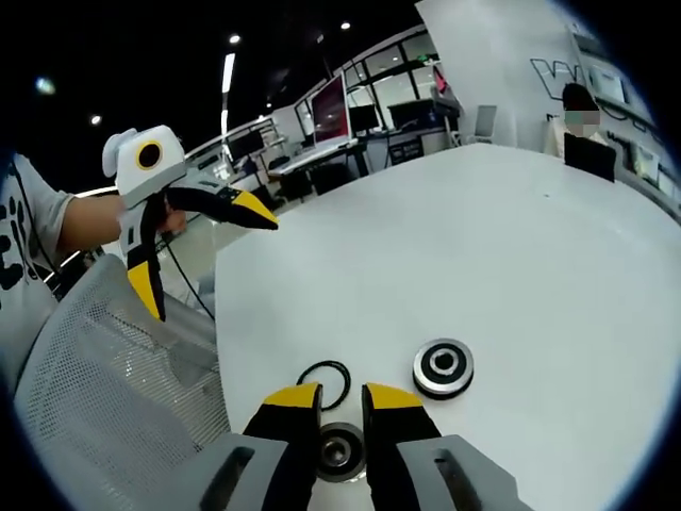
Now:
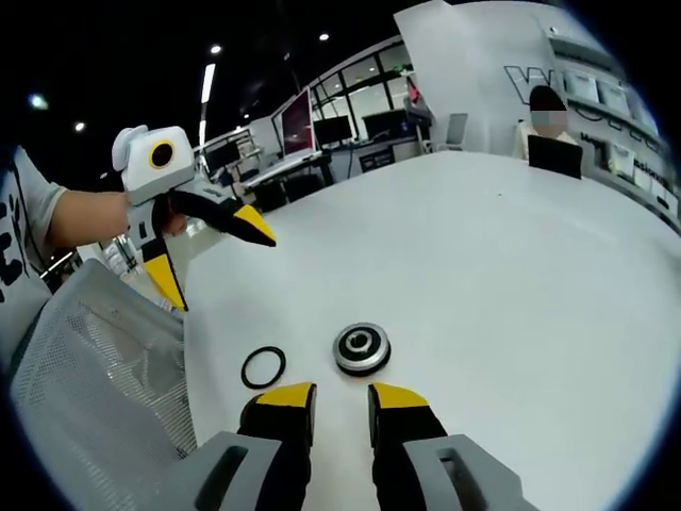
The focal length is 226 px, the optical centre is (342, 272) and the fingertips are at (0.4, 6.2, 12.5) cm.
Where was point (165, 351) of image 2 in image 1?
[188, 350]
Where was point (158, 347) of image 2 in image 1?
[180, 346]
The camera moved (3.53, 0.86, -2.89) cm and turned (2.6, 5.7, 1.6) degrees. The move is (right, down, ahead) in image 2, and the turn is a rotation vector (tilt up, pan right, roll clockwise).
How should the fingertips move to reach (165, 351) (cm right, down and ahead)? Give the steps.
Match in image 1: (188, 350)
Lens distortion: too large to triangulate
Depth by eye ≈ 21.1 cm
Right of the camera ≈ -22.9 cm
Down from the camera ≈ 10.3 cm
From the fingertips = (right, down, depth) − fingertips = (-22.9, 10.3, 21.1) − (0.4, 6.2, 12.5) = (-23.3, 4.1, 8.6) cm
If I closed now, would that point be between the fingertips? no
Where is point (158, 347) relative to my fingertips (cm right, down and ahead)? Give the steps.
Match in image 1: (180, 346)
Lens distortion: too large to triangulate
Depth by eye ≈ 20.5 cm
Right of the camera ≈ -23.7 cm
Down from the camera ≈ 9.7 cm
From the fingertips = (right, down, depth) − fingertips = (-23.7, 9.7, 20.5) − (0.4, 6.2, 12.5) = (-24.1, 3.5, 8.0) cm
If I closed now, would that point be between the fingertips? no
